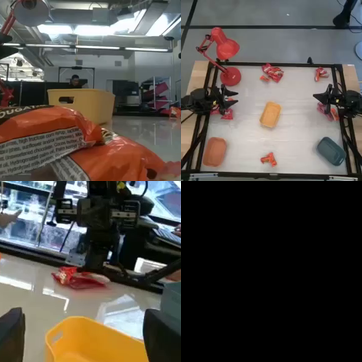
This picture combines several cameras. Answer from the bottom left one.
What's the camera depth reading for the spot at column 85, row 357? 15.2 in
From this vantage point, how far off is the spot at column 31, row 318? 18.0 in
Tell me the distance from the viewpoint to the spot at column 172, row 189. 126.3 in
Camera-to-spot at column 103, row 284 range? 28.0 in
